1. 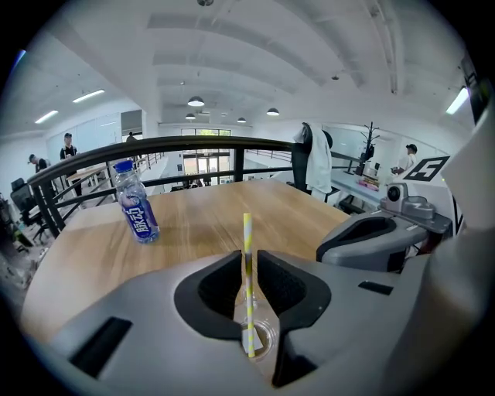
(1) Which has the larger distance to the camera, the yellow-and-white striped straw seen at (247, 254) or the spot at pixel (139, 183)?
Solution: The spot at pixel (139, 183).
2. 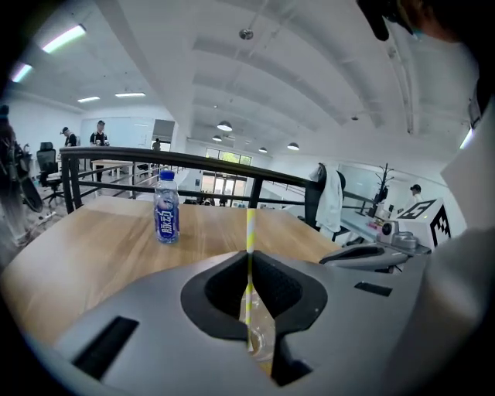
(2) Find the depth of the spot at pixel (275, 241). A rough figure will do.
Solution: 46 centimeters.
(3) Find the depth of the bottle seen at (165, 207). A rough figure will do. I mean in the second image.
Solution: 27 centimeters.
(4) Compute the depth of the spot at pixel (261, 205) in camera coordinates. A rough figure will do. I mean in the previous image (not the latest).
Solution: 49 centimeters.
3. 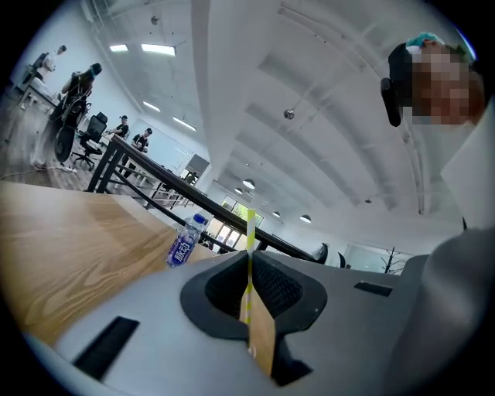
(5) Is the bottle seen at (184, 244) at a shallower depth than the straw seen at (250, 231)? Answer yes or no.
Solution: No.
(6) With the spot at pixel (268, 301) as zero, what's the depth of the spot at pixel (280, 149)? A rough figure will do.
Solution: 383 centimeters.
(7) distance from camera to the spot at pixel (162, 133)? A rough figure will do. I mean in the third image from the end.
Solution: 463 centimeters.
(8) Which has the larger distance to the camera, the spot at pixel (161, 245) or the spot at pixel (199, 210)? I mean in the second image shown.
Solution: The spot at pixel (199, 210).
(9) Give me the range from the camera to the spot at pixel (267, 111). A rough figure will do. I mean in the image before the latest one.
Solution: 408 centimeters.
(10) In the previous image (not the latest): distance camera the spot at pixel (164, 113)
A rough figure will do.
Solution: 350 centimeters.
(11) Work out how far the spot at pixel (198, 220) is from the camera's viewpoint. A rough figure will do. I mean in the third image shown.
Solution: 38 centimeters.
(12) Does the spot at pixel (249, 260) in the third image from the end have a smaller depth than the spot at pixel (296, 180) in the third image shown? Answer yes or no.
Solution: Yes.
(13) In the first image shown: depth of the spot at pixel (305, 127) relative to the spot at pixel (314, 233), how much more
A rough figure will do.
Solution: 33 centimeters.
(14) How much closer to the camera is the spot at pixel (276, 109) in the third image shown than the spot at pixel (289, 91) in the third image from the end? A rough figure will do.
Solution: 134 centimeters.
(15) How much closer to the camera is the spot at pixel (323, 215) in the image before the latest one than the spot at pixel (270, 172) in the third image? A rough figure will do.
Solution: 443 centimeters.
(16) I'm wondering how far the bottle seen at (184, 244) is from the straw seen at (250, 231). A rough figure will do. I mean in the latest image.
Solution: 34 centimeters.
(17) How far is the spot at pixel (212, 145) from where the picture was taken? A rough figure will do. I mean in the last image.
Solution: 303 centimeters.
